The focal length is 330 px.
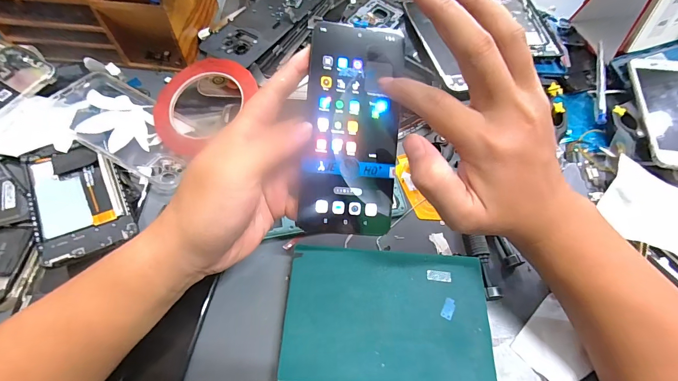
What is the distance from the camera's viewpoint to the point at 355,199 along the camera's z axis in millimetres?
262

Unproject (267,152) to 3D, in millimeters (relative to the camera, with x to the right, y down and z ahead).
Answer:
(-49, -27, 232)

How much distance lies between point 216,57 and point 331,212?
237 millimetres

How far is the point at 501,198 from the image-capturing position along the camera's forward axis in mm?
208

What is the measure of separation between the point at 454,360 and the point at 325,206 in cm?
15.4

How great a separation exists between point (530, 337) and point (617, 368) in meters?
0.06

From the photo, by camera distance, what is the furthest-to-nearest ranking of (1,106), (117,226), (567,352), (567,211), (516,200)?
(1,106) → (117,226) → (567,352) → (567,211) → (516,200)

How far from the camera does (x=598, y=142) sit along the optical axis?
378 millimetres

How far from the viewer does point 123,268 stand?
0.718ft

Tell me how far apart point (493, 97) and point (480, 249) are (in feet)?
0.51

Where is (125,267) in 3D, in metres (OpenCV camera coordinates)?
(-0.140, 0.050, 0.219)

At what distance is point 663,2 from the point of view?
0.38 metres

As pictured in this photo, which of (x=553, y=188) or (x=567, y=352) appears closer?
(x=553, y=188)

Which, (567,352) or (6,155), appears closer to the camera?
(567,352)

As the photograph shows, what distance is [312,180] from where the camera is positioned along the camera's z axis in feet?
0.84

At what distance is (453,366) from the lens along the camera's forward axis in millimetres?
254

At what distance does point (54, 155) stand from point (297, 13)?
298 mm

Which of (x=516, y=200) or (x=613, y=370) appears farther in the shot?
(x=613, y=370)

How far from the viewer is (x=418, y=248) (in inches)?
12.58

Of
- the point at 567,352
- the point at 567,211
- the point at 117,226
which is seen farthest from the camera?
the point at 117,226

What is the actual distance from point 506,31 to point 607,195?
0.24 meters

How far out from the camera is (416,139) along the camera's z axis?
217 millimetres

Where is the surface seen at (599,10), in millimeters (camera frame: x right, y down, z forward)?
(384, -265, 493)
